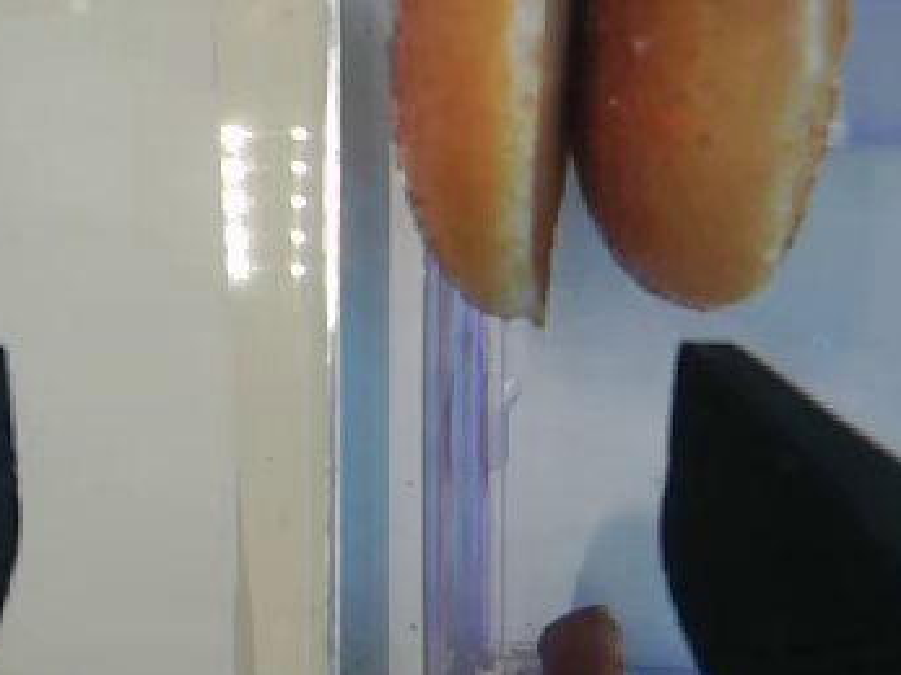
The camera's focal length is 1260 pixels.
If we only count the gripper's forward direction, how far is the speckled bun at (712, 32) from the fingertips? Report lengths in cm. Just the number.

7.5

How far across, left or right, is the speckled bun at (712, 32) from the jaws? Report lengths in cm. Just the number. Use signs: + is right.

5.5

